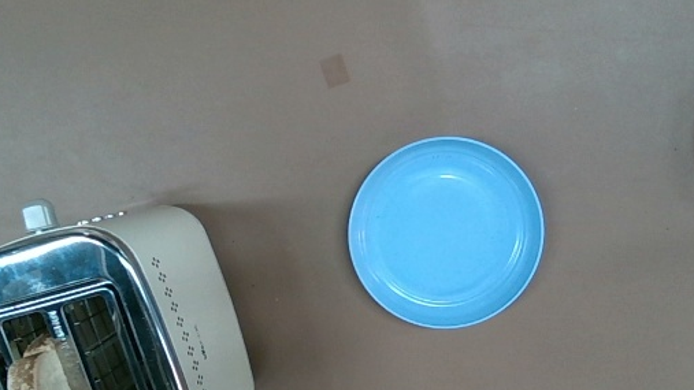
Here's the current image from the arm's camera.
Side to side, the width of the blue plate near x=445, y=233 is about eight inches.
Seen from the camera, of the blue plate near x=445, y=233 and the toaster near x=126, y=288 the further one is the blue plate.
The real-world distance between the blue plate near x=445, y=233 and the toaster near x=126, y=288 is approximately twelve inches.
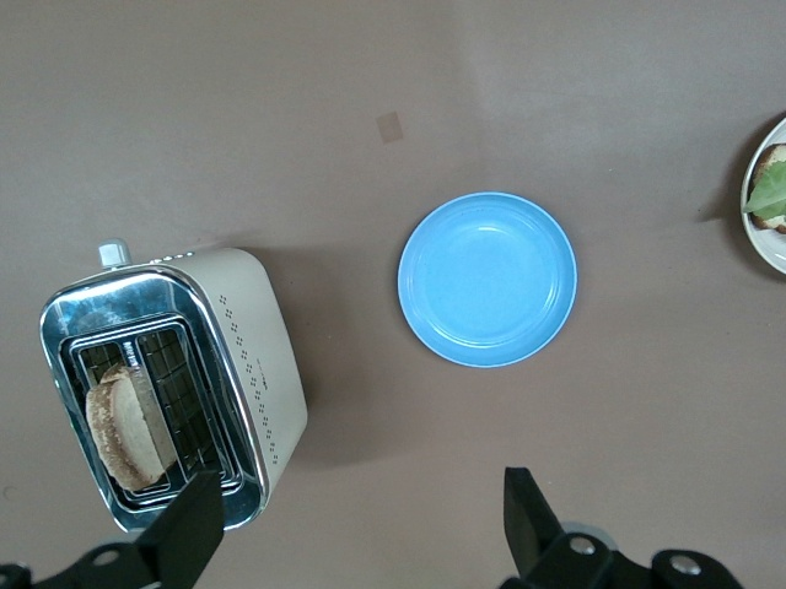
Seen from the camera, of the blue plate near x=486, y=269 and the toaster near x=192, y=319 the further one is the blue plate.
The real-world distance between the blue plate near x=486, y=269 and the toaster near x=192, y=319 is approximately twelve inches.
